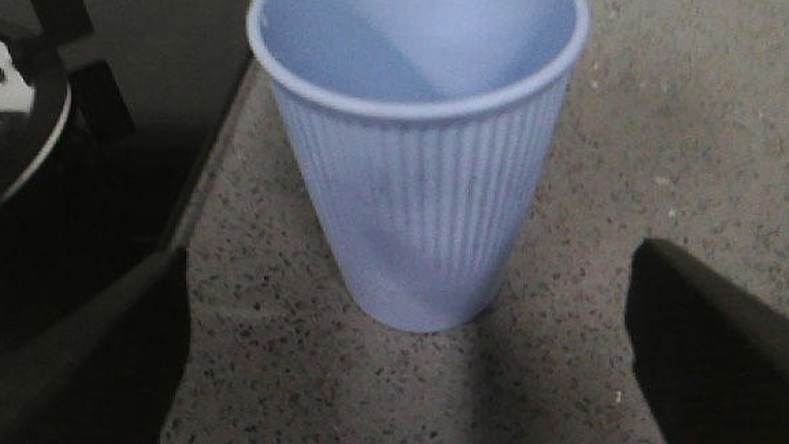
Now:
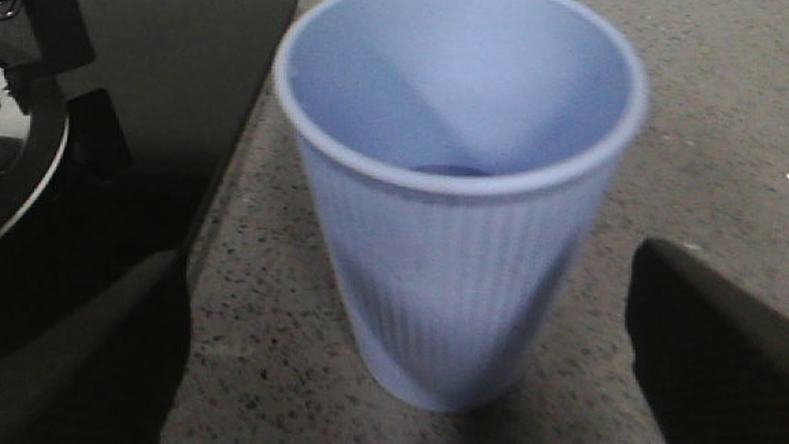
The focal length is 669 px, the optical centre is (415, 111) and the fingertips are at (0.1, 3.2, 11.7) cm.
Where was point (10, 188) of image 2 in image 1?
[14, 156]
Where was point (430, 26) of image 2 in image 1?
out of view
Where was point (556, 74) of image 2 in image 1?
[515, 18]
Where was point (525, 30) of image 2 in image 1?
out of view
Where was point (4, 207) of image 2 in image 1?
[6, 175]
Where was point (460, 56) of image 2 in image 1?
[427, 6]
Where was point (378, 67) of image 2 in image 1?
[349, 19]
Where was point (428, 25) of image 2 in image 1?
out of view
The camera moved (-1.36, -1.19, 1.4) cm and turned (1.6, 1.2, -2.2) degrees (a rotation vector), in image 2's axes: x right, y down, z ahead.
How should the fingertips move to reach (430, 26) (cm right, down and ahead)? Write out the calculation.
Same point in image 1: out of view, so can't triangulate
Estimated depth ≈ 19.4 cm
Right of the camera = (x - centre x) · depth / focal length = (430 - 415) · 19.4 / 669 = 0.4 cm
Down from the camera = (y - centre y) · depth / focal length = (26 - 111) · 19.4 / 669 = -2.5 cm
From the fingertips = (right, down, depth) - fingertips = (0.4, -2.5, 19.4) - (0.1, 3.2, 11.7) = (0.3, -5.7, 7.7) cm
Would closing now pinch that exact spot? no
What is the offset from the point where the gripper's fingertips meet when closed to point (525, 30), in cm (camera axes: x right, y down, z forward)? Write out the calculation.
Same point in image 1: out of view, so can't triangulate
Estimated depth ≈ 18.9 cm
Right of the camera = (x - centre x) · depth / focal length = (525 - 415) · 18.9 / 669 = 3.1 cm
Down from the camera = (y - centre y) · depth / focal length = (30 - 111) · 18.9 / 669 = -2.3 cm
From the fingertips = (right, down, depth) - fingertips = (3.1, -2.3, 18.9) - (0.1, 3.2, 11.7) = (3.0, -5.5, 7.2) cm
Would closing now pinch that exact spot? no
